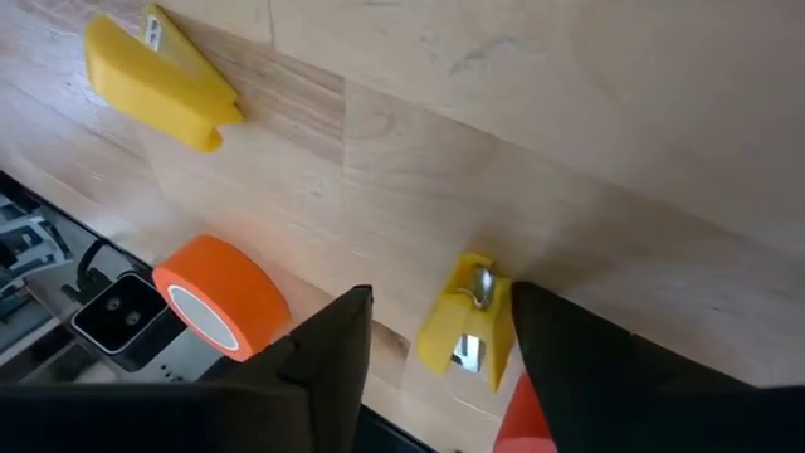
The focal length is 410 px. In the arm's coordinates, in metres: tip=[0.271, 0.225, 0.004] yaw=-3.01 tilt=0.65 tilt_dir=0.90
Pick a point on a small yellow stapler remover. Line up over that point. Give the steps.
Small yellow stapler remover: pixel (468, 330)
Spot straight below the gripper: (443, 299)
Error right in the image ≈ 0.010 m
Error up in the image ≈ 0.001 m
Image right, in the arm's axes = (cos(yaw), sin(yaw)) = (cos(-3.01), sin(-3.01)) = (-0.991, -0.131)
Image up, in the arm's axes = (-sin(yaw), cos(yaw)) = (0.131, -0.991)
Move = error right · image right + error up · image up = 0.010 · (-0.991, -0.131) + 0.001 · (0.131, -0.991) = (-0.010, -0.002) m
Goal = tip + move = (0.271, 0.225) + (-0.010, -0.002) = (0.261, 0.223) m
Distance to move = √((-0.010)² + (-0.002)²) = 0.010 m
Lined up before moving (within 0.02 m)? 0.010 < 0.02, so yes
